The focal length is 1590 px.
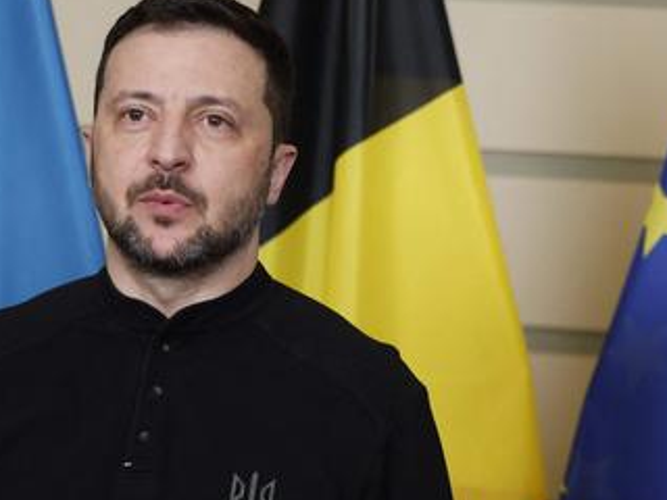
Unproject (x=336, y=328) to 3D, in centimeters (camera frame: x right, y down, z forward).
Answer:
(0, 8, 173)

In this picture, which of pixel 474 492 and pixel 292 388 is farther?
pixel 474 492

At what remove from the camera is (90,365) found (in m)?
1.68

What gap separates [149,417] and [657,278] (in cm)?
94

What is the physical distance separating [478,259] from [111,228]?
761 mm

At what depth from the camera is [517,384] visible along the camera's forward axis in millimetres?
2303

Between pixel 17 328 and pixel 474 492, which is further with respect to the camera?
pixel 474 492

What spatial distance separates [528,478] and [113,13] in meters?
1.14

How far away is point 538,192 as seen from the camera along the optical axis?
8.99 feet

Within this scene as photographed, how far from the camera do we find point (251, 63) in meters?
1.76

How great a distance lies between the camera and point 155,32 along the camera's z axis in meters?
1.75

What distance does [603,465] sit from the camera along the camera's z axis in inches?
89.8

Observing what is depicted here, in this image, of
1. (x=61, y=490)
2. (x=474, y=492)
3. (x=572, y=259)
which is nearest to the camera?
(x=61, y=490)

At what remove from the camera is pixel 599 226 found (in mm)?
2733

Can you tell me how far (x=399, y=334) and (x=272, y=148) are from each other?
2.00ft

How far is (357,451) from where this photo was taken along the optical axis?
1.62 meters

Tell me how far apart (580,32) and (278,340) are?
1.25 metres

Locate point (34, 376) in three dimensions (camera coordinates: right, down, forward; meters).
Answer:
(-0.31, 0.13, 1.69)

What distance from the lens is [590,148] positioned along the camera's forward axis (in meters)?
2.73

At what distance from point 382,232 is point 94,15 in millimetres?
794

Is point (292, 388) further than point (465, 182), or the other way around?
point (465, 182)

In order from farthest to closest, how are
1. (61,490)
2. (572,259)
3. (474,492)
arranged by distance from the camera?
(572,259)
(474,492)
(61,490)

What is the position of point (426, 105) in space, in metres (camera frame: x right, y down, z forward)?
(0.14, -0.21, 2.35)
